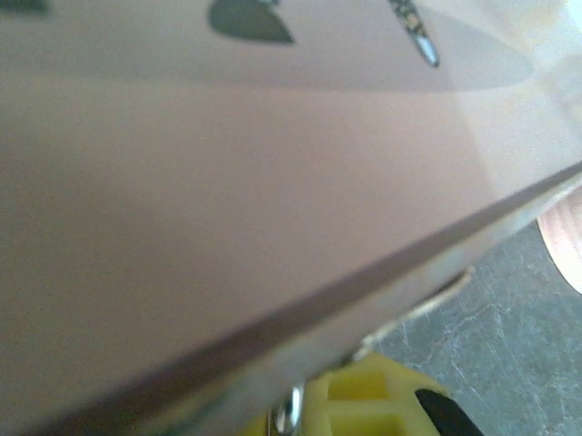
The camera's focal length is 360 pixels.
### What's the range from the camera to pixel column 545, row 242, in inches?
About 10.2in.

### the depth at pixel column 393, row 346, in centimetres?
About 13.8cm.

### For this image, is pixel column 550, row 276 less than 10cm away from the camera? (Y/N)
N.

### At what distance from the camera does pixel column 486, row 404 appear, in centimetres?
About 15.8cm.

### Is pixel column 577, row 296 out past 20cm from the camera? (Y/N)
Y.

